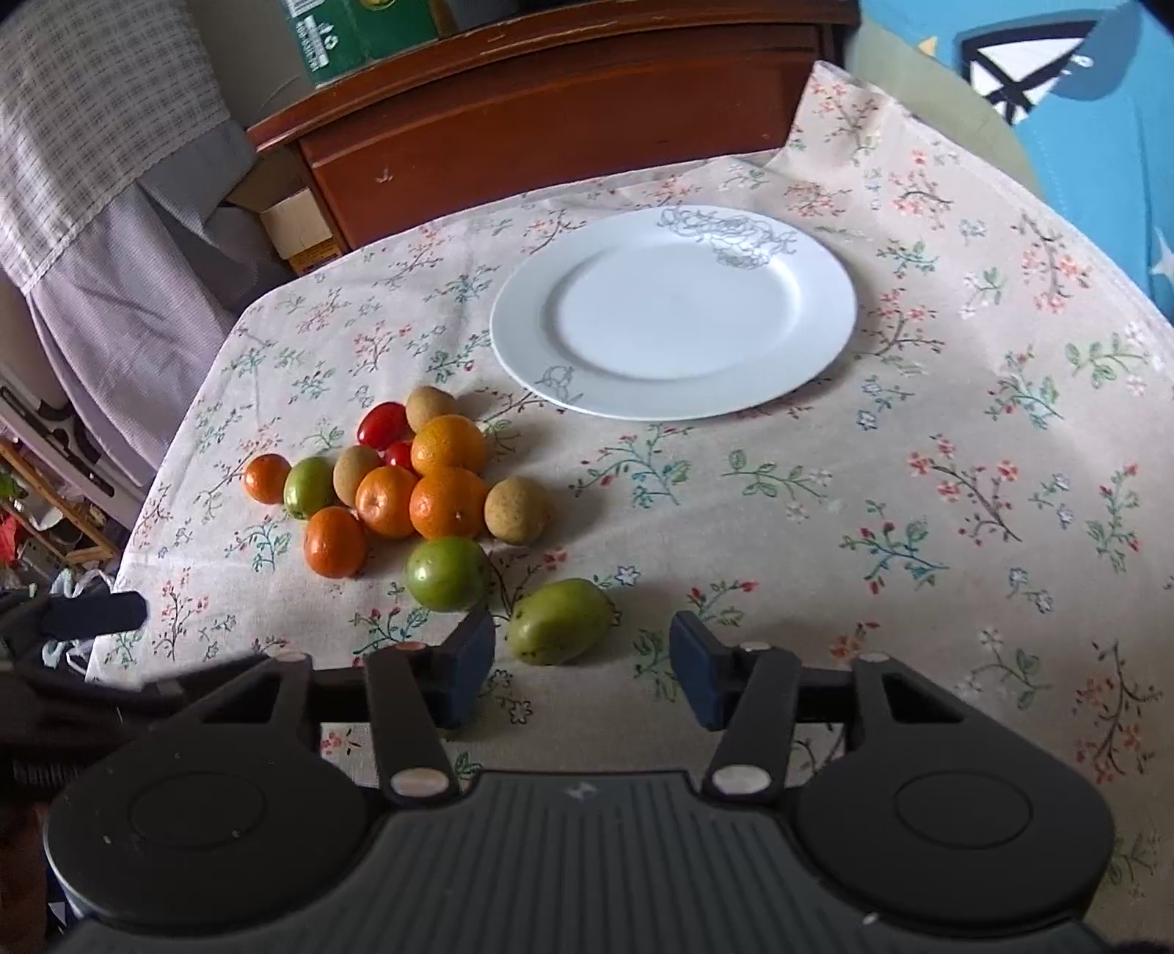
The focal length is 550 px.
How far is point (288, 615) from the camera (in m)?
0.230
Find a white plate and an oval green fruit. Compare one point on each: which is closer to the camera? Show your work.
White plate: pixel (682, 312), depth ≈ 28.7 cm
Oval green fruit: pixel (564, 617), depth ≈ 17.6 cm
Depths: 17.6 < 28.7
Closer: oval green fruit
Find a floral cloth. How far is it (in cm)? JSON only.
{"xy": [960, 501], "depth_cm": 18.6}
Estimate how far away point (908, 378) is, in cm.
22.6
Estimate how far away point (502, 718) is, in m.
0.180
